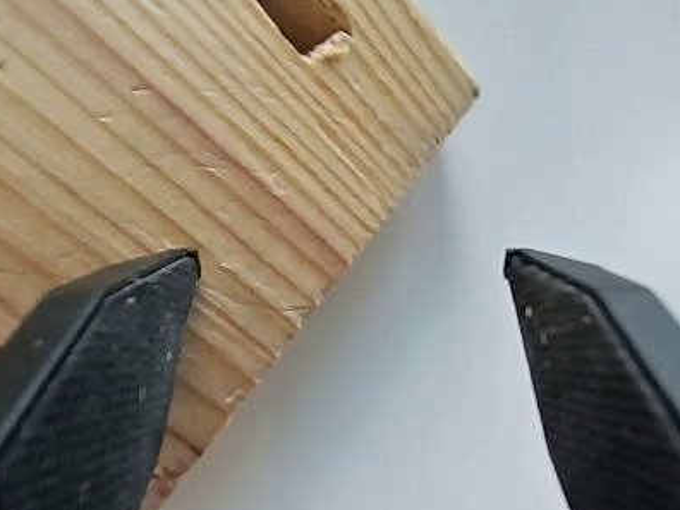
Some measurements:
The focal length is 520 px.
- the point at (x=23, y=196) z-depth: 8.8 centimetres
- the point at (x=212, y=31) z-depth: 10.0 centimetres
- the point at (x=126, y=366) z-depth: 7.5 centimetres
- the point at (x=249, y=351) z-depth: 10.4 centimetres
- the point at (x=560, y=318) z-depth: 7.8 centimetres
